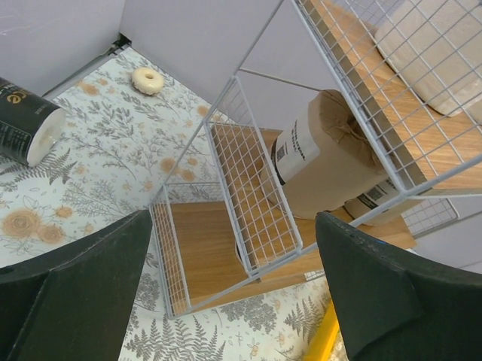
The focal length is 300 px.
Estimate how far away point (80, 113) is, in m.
0.554
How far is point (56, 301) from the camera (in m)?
0.072
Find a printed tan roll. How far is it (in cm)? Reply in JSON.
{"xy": [325, 162], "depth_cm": 26.7}
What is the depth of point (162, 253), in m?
0.493
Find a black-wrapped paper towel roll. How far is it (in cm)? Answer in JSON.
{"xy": [32, 120], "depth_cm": 40.0}
